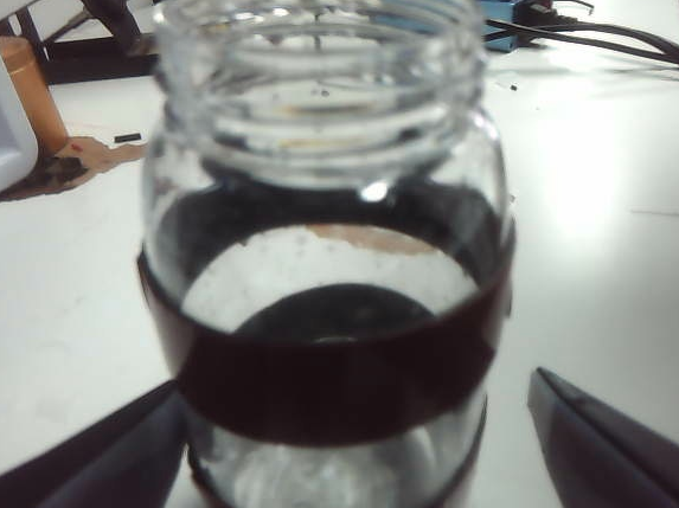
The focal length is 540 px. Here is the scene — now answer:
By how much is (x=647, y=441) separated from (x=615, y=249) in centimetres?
19.3

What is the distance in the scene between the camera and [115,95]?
0.413 m

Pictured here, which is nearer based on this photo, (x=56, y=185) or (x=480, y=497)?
(x=480, y=497)

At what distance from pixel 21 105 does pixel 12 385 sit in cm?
18.6

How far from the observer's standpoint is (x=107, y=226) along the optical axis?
0.281 m

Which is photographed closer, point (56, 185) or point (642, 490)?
point (642, 490)

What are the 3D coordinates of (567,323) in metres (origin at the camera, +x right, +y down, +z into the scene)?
(0.091, 0.028, 0.212)

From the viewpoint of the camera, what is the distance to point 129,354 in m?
0.214

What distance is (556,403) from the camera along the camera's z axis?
92 millimetres

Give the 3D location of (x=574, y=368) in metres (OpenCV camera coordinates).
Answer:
(0.086, 0.042, 0.196)

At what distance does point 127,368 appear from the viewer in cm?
20.9

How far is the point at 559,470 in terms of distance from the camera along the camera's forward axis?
0.093m

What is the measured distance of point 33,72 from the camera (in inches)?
13.61

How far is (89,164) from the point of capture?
0.333 m

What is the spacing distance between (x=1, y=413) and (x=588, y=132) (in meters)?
0.336

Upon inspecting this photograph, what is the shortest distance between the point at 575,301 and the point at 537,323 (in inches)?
0.88

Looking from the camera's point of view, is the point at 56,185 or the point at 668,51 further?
the point at 668,51
